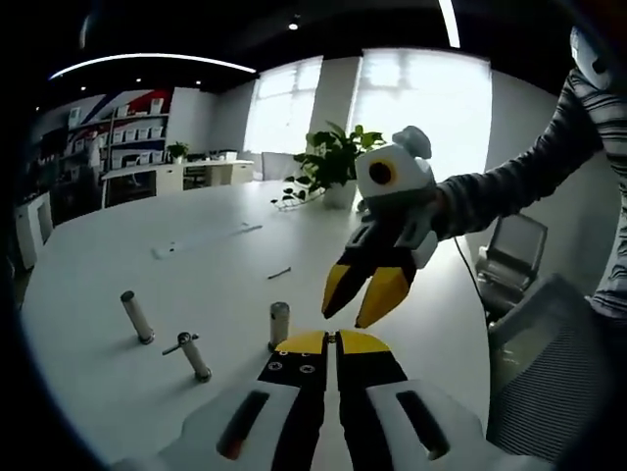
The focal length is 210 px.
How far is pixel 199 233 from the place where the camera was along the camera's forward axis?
1.452ft

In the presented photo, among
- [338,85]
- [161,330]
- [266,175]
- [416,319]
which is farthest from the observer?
[338,85]

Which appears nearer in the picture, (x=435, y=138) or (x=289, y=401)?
(x=289, y=401)

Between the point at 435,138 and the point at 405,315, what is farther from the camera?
the point at 435,138

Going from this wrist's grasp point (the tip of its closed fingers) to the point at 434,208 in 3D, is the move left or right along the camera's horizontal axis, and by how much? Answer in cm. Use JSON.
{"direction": "right", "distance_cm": 10.2}

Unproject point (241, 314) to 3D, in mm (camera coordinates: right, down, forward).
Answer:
(-113, 98, 247)

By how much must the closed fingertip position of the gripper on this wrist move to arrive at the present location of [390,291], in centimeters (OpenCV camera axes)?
(4.2, -2.2, 2.5)

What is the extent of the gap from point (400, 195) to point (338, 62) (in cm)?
329.2

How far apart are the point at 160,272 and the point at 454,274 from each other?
63.9 centimetres

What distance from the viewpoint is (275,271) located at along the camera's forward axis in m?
0.36

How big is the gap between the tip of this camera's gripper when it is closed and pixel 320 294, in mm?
206

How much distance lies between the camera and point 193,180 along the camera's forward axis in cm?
345.1

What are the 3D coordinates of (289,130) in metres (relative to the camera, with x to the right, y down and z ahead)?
(-0.641, -1.881, 3.157)

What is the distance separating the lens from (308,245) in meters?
0.48

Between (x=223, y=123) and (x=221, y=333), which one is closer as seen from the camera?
(x=221, y=333)

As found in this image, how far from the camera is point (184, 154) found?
2426 mm

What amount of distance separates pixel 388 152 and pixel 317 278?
248 millimetres

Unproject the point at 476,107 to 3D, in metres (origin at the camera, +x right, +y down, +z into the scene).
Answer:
(1.773, -1.574, 1.596)

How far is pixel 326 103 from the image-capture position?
2.50 metres

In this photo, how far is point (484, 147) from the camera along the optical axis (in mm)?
1705

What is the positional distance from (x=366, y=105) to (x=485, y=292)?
2558 millimetres

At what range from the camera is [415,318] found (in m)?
0.29

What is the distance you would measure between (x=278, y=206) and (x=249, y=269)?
441 mm

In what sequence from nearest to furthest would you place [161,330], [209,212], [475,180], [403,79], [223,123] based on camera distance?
[161,330]
[475,180]
[209,212]
[403,79]
[223,123]

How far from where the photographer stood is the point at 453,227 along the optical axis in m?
0.21

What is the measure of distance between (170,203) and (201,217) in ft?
0.81

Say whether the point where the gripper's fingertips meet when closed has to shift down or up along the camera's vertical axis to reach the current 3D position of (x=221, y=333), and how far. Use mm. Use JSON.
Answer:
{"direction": "down", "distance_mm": 53}
